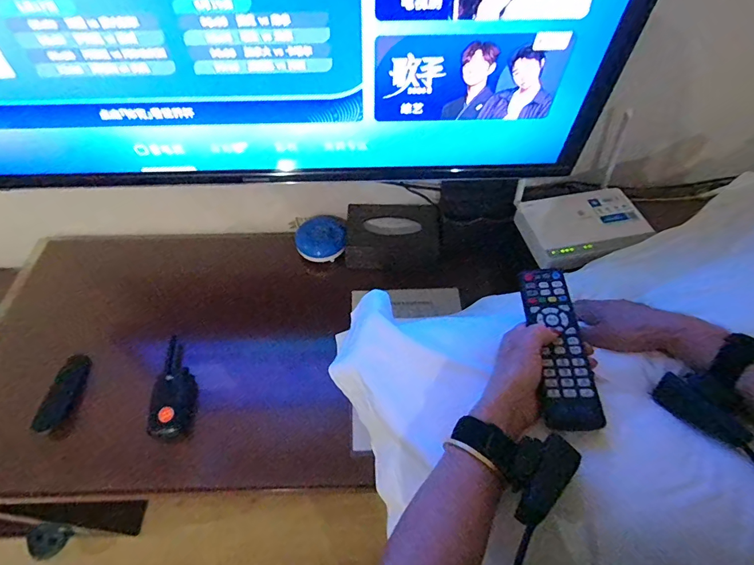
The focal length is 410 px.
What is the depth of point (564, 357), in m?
0.41
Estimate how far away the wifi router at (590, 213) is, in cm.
69.5
